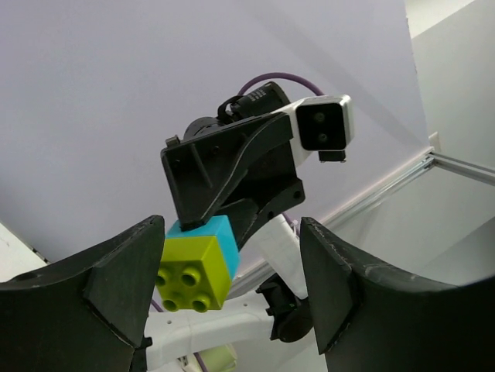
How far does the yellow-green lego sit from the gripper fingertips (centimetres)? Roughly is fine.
3 cm.

